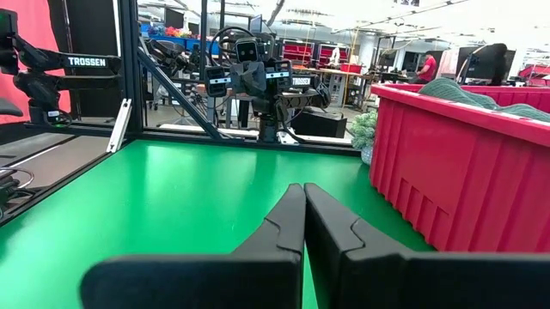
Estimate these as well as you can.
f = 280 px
Work out how far point (111, 241) is from the camera's viewpoint. Round it. Tell me briefly. -> Close to 14 inches.
Looking at this photo, what's the depth of point (455, 164)? Round it. Tell me briefly. -> About 14 inches.
What distance is there between point (455, 164) and point (330, 258)? Round it. Tell me briefly. -> Approximately 14 inches.
What is the true 3D distance from point (405, 142) to point (111, 241)? Round it. Tell me briefly. -> About 18 inches apart.
